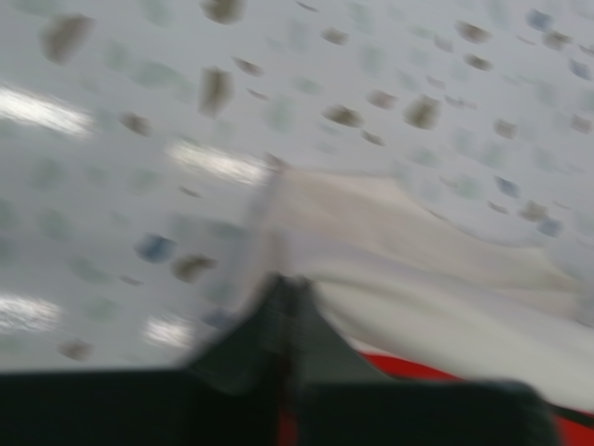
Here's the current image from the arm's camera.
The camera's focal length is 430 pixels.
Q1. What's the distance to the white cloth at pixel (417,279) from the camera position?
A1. Around 180 mm

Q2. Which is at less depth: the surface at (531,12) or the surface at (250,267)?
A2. The surface at (250,267)

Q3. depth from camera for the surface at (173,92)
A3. Around 225 mm

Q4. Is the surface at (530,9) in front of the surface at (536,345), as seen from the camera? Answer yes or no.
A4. No

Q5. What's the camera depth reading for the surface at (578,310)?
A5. Around 348 mm

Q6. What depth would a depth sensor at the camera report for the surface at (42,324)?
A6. Around 214 mm

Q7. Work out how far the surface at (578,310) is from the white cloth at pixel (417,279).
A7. Around 256 mm

